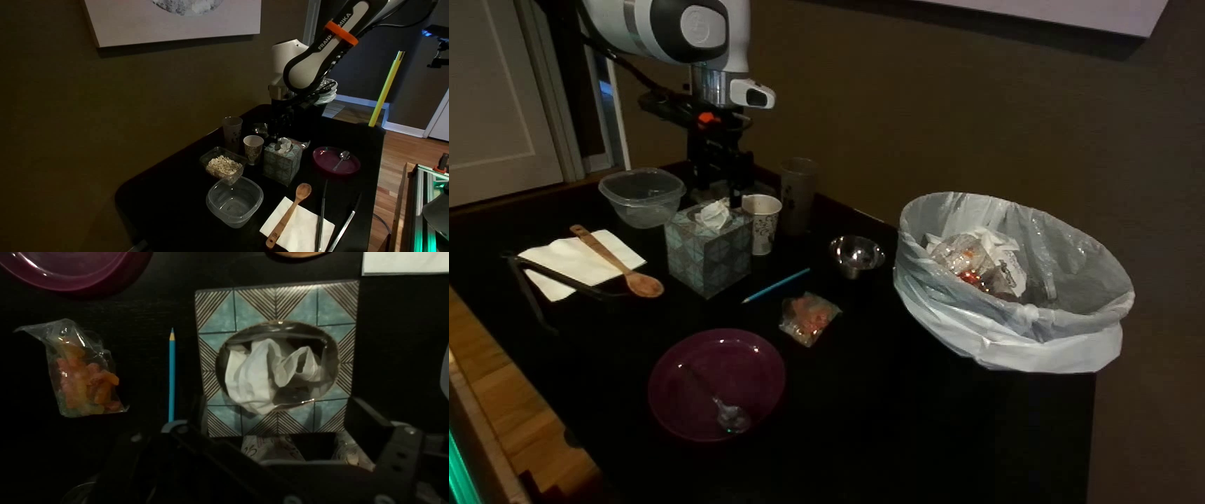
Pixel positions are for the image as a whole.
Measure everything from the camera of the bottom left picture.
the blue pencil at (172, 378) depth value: 0.328 m
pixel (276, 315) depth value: 0.174 m
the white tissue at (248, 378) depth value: 0.161 m
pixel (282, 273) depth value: 0.287 m
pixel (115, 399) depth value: 0.328 m
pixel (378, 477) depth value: 0.077 m
